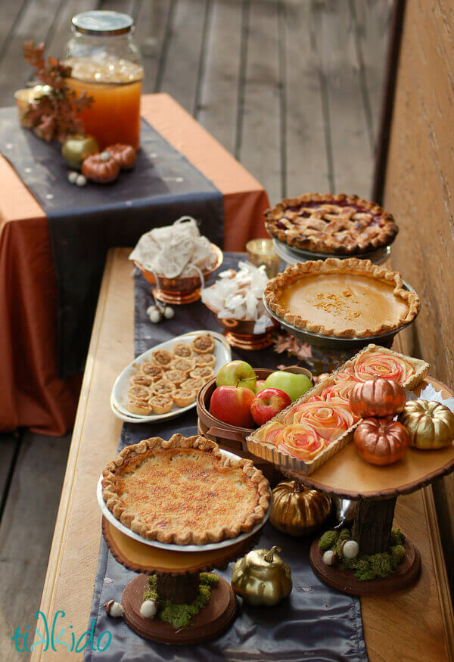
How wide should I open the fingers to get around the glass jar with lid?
I'd estimate 18 cm.
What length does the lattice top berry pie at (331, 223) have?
I make the lattice top berry pie at (331, 223) about 26 cm.
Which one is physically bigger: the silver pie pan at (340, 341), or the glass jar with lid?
The bigger one is the glass jar with lid.
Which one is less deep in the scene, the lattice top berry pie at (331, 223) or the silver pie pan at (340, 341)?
The silver pie pan.
